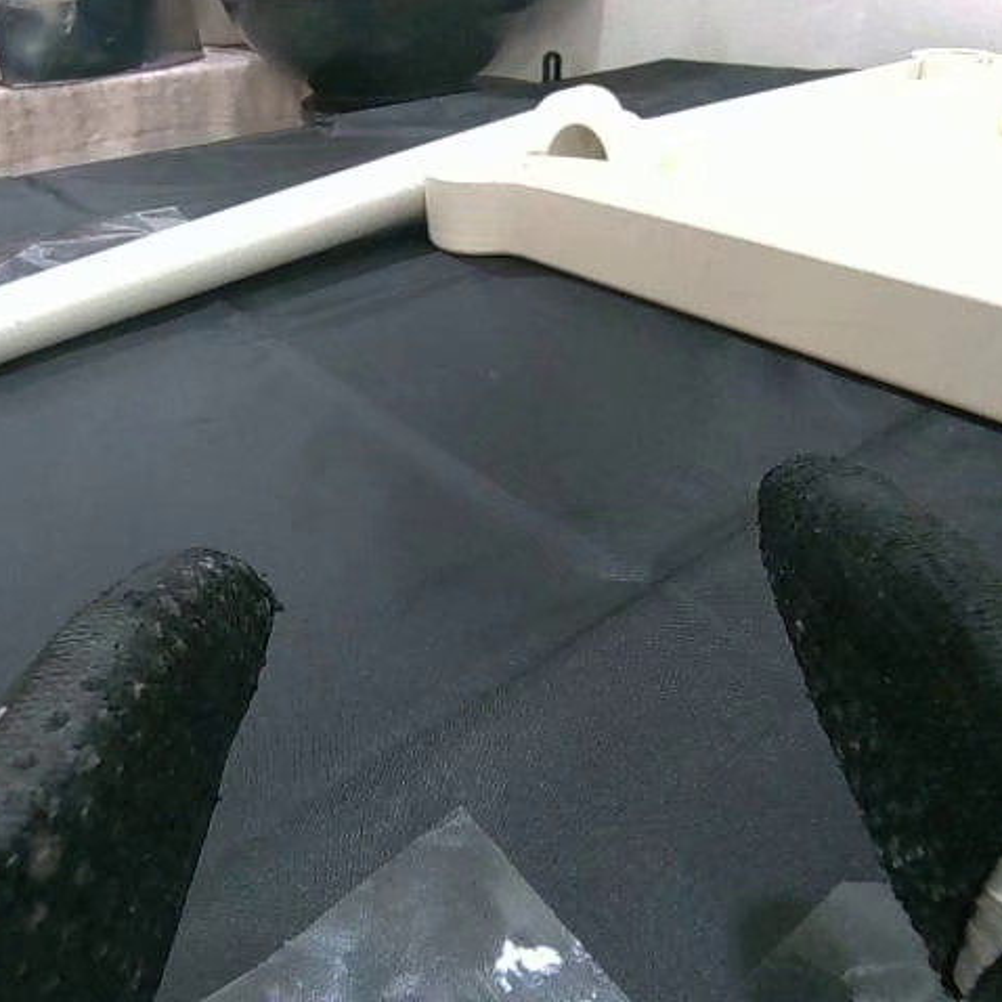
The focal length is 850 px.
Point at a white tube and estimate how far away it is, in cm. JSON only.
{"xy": [36, 311], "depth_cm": 32.7}
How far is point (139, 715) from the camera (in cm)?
6.9
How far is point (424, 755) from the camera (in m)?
0.162
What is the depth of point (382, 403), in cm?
28.4
